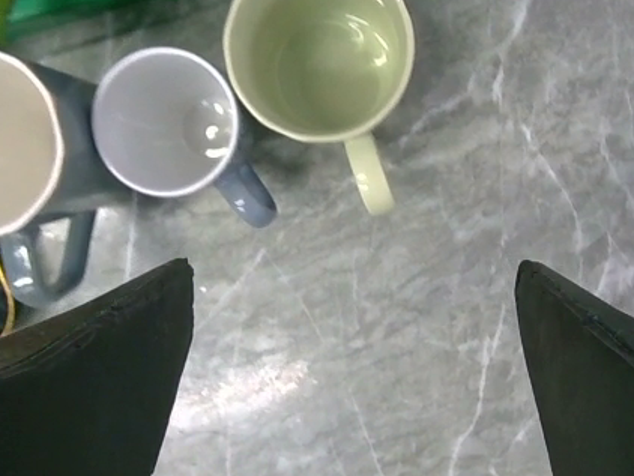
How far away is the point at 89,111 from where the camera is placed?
0.29m

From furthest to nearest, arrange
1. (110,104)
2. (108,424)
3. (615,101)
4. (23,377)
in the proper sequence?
(615,101)
(110,104)
(108,424)
(23,377)

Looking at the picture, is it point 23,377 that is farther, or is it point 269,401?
point 269,401

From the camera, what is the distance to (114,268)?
1.257 ft

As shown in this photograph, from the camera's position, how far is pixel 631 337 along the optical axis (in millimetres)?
91

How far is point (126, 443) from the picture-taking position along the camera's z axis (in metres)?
0.12

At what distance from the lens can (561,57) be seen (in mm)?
334

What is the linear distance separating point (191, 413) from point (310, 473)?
3.31 inches

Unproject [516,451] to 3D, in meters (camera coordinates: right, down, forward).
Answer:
(0.125, 0.134, 0.367)

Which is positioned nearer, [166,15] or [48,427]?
[48,427]

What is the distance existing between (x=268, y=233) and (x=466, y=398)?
0.525ft

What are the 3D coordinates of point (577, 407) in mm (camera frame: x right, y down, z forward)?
(46, 30, 103)

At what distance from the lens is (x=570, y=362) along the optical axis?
0.11 meters

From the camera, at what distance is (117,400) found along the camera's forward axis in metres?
0.11

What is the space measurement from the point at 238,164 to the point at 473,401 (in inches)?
8.13

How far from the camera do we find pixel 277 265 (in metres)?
0.37

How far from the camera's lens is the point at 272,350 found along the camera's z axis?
37.8cm

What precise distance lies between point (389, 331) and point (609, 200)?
0.16 m

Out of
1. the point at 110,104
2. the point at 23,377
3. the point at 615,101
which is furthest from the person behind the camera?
the point at 615,101

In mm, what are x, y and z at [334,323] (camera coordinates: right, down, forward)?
(11, 53, 371)

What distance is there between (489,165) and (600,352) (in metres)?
0.27

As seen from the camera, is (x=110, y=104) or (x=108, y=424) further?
(x=110, y=104)

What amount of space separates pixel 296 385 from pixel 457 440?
106 mm
